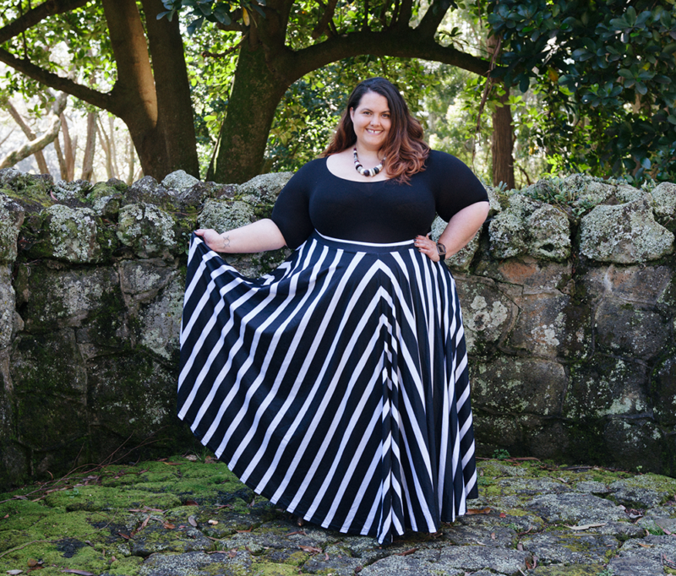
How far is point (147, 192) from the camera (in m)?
3.359
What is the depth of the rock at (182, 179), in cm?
357.6
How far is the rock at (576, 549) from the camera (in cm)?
244.1
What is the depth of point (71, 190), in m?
3.309
